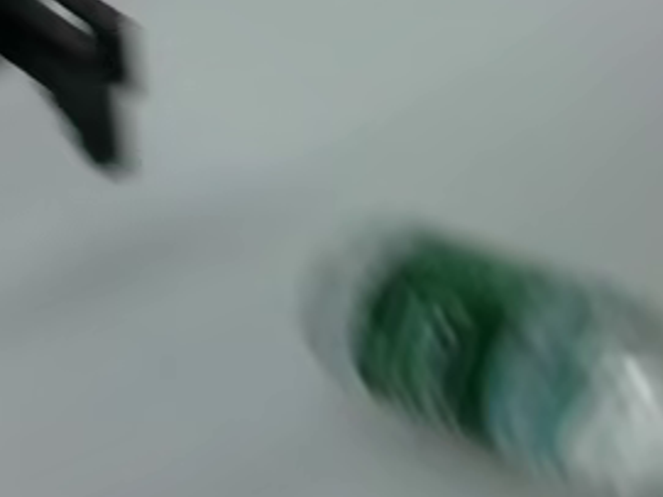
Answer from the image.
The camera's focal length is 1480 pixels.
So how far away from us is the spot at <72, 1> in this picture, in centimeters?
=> roughly 45.1 centimeters
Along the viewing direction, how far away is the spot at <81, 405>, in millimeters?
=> roughly 534 millimeters
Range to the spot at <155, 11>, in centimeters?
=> roughly 74.9 centimeters
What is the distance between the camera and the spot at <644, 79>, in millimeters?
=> roughly 582 millimeters
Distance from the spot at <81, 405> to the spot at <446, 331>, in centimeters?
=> roughly 16.4 centimeters
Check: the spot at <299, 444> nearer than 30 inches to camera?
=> yes
